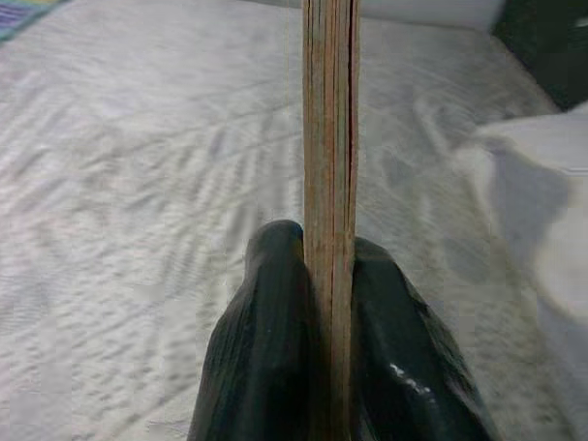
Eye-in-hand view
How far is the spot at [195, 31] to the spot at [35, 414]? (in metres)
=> Estimated: 0.95 m.
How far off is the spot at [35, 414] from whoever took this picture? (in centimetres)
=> About 34 cm.
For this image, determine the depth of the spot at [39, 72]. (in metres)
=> About 0.79 m from the camera.
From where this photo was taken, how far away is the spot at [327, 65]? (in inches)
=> Maybe 3 in.
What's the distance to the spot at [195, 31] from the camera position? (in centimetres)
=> I'd say 101 cm.
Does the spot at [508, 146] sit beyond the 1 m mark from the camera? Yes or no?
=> No.
